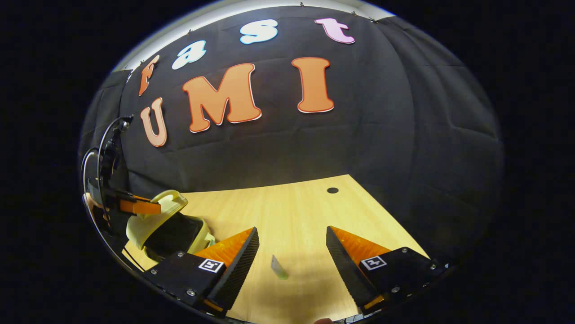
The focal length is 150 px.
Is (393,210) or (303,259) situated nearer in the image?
(303,259)

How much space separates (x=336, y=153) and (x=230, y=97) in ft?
1.92

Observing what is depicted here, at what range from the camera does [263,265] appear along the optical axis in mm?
292

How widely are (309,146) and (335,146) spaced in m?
0.13

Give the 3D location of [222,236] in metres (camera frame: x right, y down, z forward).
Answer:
(-0.229, 0.279, 0.413)

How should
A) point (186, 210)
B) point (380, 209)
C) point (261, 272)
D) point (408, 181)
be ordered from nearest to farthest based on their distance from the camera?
point (261, 272), point (380, 209), point (408, 181), point (186, 210)

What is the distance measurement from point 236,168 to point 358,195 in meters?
0.59

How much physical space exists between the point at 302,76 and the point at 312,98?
126 mm

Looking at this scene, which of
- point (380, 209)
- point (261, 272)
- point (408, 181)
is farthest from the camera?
point (408, 181)

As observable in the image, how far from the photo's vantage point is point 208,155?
664 mm

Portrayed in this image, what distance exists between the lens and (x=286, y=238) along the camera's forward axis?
389 mm

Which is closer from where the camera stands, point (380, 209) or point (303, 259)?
point (303, 259)

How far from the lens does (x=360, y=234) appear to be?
341 millimetres

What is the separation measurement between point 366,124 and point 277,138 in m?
0.44

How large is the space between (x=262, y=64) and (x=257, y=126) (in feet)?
1.11

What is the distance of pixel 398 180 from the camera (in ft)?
1.87

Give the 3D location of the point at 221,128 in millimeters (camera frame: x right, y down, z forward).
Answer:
(-307, -199, 606)

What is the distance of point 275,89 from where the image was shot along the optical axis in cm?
54.1

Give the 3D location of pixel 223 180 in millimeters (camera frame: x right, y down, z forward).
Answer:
(-353, 88, 733)

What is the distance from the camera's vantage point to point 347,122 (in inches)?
24.08

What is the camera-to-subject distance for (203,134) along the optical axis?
611 millimetres

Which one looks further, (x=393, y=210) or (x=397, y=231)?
(x=393, y=210)

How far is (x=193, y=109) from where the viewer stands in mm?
547
